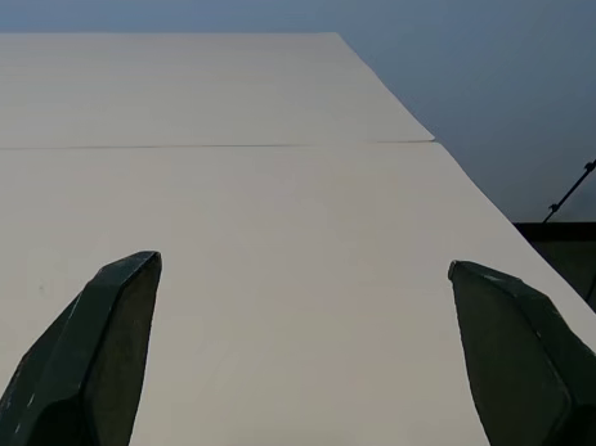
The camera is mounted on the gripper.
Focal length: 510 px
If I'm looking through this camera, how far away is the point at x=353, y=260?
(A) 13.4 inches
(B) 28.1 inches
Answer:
A
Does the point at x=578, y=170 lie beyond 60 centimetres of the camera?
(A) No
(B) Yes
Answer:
B
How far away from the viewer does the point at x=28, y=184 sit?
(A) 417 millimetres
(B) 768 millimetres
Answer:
A
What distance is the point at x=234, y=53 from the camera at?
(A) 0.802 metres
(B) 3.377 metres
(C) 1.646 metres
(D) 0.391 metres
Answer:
A
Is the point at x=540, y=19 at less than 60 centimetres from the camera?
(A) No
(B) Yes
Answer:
A
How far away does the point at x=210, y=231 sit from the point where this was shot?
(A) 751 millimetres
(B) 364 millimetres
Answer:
B
